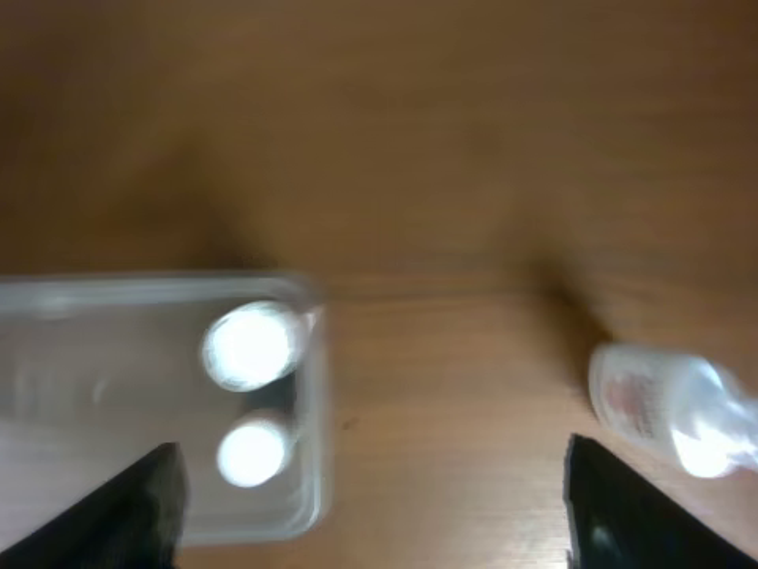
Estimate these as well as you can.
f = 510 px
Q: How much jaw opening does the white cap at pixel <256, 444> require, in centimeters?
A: It measures about 3.6 cm.
